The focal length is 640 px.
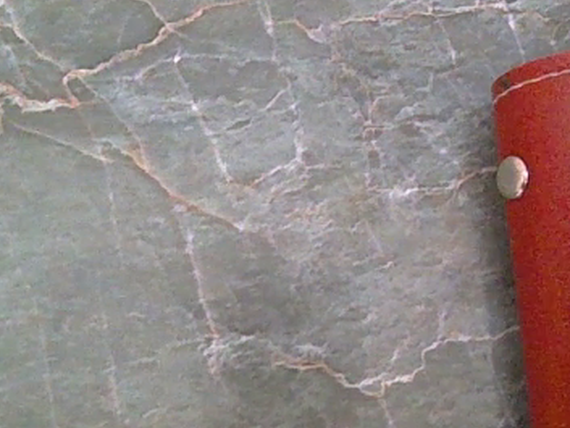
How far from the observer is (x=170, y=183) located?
0.106 metres

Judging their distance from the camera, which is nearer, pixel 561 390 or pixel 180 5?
pixel 561 390

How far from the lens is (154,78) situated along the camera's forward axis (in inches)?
4.31

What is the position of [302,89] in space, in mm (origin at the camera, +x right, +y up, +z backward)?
(3, 21, -110)

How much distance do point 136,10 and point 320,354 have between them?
0.065 meters

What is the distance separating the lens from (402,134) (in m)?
0.108

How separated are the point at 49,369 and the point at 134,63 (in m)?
0.052

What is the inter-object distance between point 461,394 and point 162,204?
0.058 m

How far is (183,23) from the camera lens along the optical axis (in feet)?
0.366

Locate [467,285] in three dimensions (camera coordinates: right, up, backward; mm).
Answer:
(30, -12, -104)

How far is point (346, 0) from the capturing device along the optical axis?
4.44 inches

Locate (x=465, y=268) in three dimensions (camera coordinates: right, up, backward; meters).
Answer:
(0.030, -0.009, -0.104)

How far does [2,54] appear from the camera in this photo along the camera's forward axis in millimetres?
110

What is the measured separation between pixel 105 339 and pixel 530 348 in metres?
0.067

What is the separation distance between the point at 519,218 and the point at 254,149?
4.4 cm

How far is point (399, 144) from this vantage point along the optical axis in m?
0.108

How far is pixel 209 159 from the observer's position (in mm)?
107

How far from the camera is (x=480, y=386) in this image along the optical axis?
0.330ft
